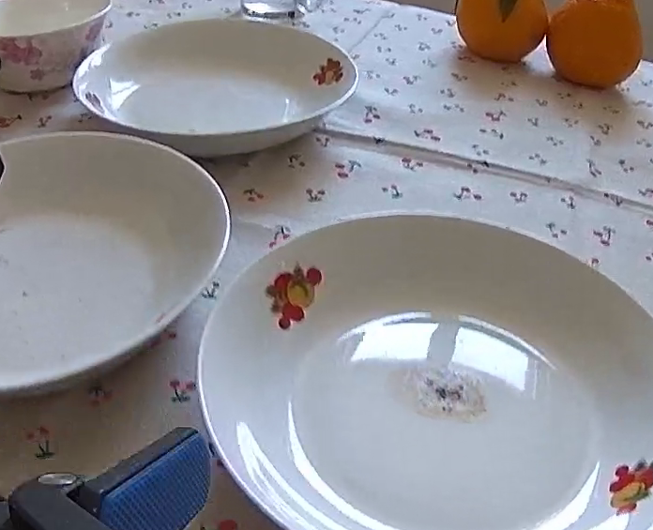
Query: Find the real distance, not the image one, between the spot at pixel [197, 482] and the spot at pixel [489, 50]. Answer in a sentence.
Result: distance from the spot at pixel [197, 482] to the spot at pixel [489, 50] is roughly 50.9cm
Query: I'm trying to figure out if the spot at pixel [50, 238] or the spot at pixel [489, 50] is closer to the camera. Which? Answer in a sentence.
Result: Comparing how far the spot at pixel [50, 238] and the spot at pixel [489, 50] are from the camera, the nearer is the spot at pixel [50, 238].
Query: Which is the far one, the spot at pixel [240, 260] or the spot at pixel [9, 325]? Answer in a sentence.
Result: Given the spot at pixel [240, 260] and the spot at pixel [9, 325], the farther one from the lens is the spot at pixel [240, 260].
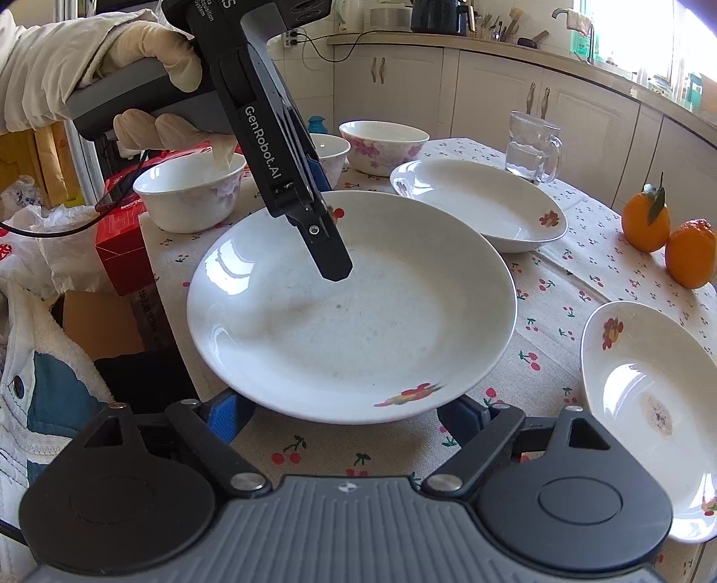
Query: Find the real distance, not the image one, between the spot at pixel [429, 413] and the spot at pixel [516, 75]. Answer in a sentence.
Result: distance from the spot at pixel [429, 413] to the spot at pixel [516, 75] is roughly 129.4cm
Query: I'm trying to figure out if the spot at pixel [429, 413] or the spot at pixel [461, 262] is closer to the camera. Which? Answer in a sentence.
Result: Comparing how far the spot at pixel [429, 413] and the spot at pixel [461, 262] are from the camera, the nearer is the spot at pixel [429, 413].
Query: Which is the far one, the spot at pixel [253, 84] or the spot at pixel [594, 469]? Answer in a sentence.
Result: Given the spot at pixel [253, 84] and the spot at pixel [594, 469], the farther one from the lens is the spot at pixel [253, 84].
